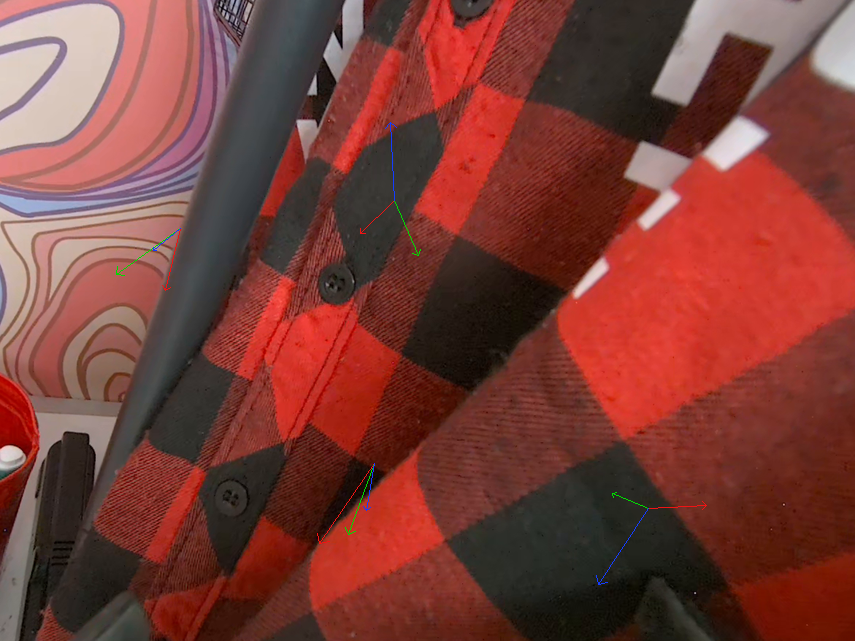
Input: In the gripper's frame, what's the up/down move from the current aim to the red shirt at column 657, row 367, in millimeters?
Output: 46 mm up in the tool frame.
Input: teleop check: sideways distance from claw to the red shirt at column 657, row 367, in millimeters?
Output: Estimate: 49 mm to the right.
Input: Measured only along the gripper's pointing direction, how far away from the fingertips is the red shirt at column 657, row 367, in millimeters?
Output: 12 mm.
